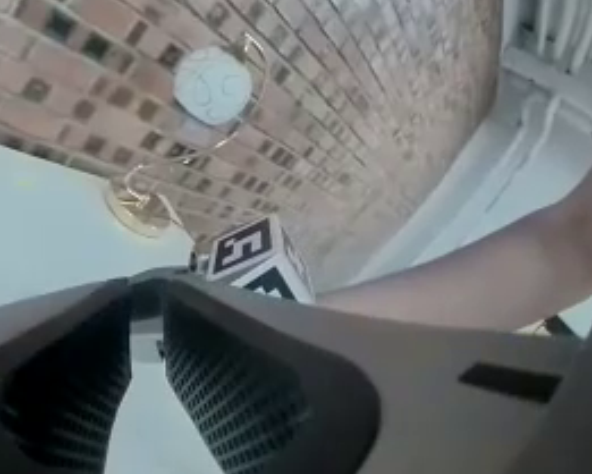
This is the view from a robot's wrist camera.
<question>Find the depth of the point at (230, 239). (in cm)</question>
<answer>30.4 cm</answer>
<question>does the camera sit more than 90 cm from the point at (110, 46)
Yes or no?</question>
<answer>No</answer>
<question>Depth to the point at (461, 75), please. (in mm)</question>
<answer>1944 mm</answer>
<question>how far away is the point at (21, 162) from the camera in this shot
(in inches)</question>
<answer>17.5 in</answer>
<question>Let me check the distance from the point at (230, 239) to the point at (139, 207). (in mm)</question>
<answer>410 mm</answer>
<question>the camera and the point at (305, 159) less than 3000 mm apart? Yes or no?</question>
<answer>Yes</answer>
